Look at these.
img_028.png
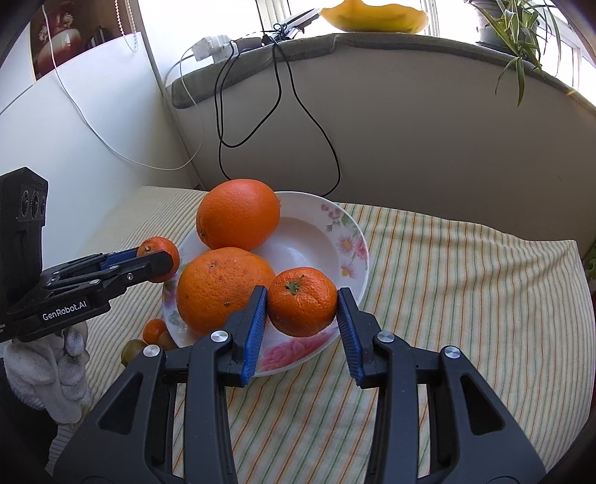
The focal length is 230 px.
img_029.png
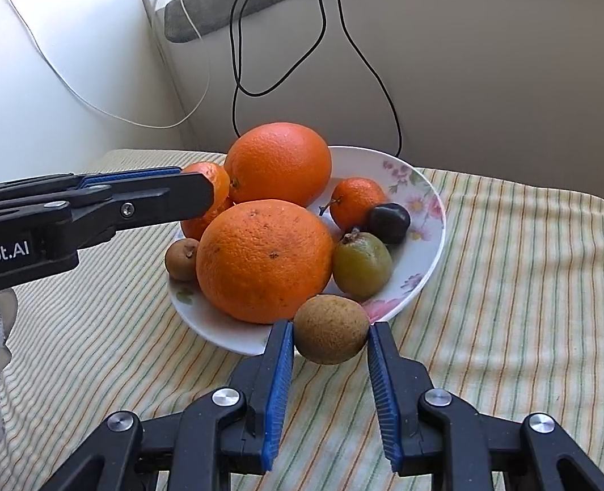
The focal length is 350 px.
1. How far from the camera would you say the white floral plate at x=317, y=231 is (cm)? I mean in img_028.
20.6 cm
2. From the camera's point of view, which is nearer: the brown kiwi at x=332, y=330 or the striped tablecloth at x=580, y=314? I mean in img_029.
The brown kiwi
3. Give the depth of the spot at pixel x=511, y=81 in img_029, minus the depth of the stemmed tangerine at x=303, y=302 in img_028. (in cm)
22.5 cm
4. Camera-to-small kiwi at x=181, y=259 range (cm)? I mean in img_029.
19.4 cm
